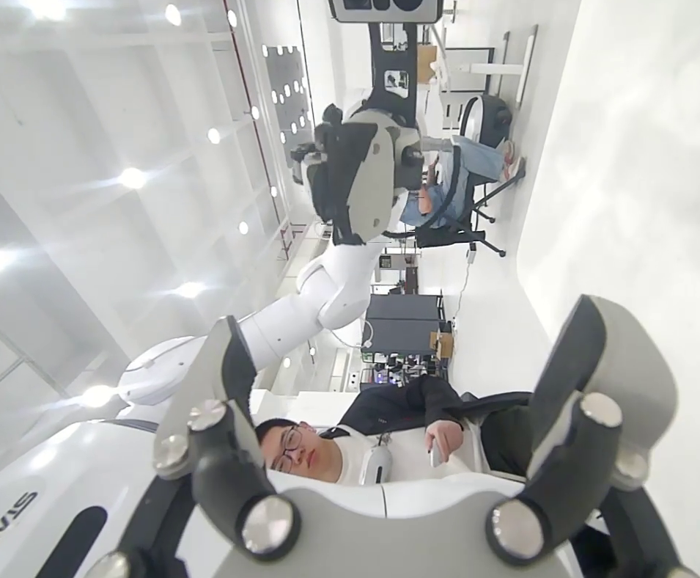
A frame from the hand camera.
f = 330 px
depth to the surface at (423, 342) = 15 feet
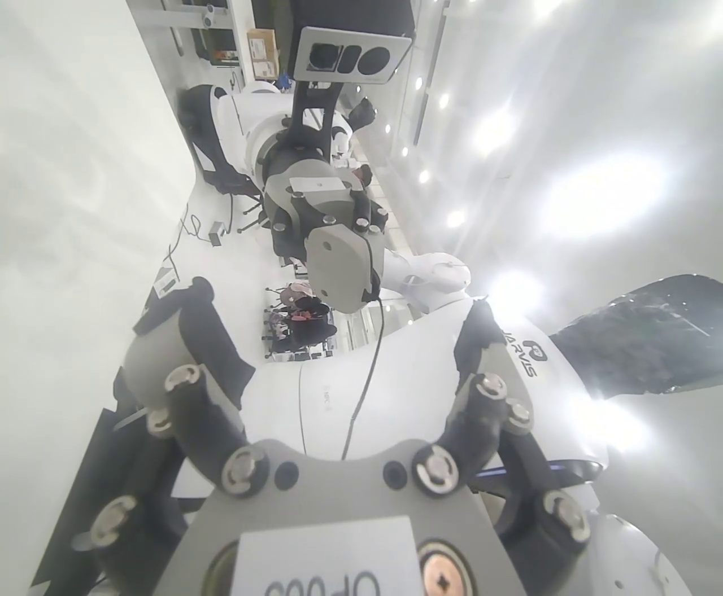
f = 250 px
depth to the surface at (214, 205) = 8 feet
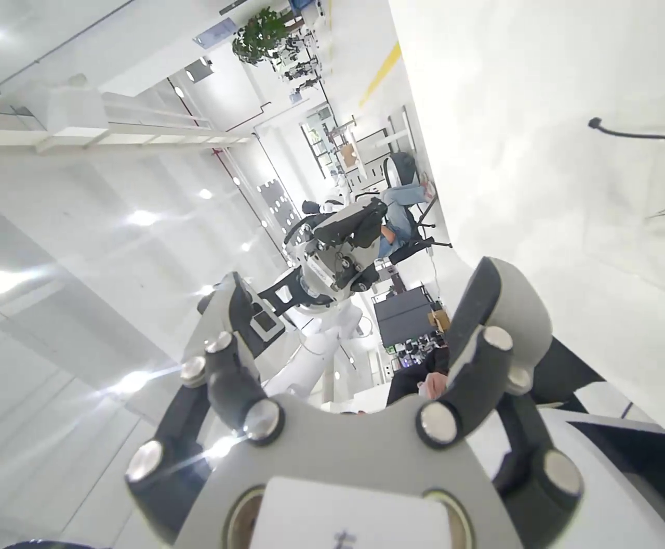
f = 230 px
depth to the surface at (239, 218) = 20 feet
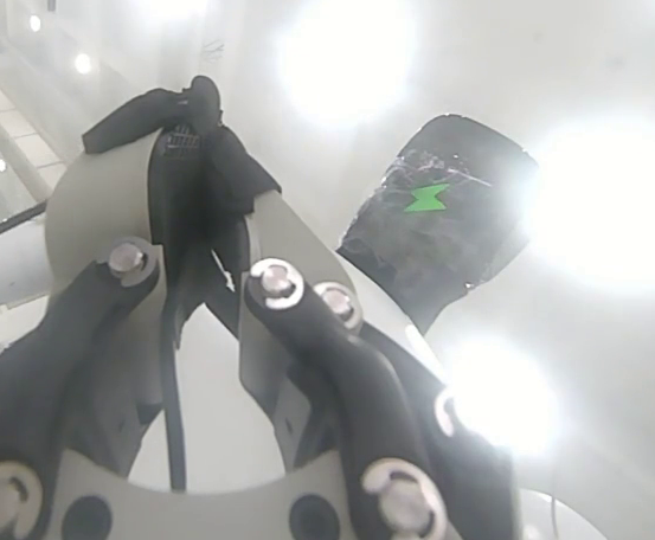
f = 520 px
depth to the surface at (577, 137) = 10 feet
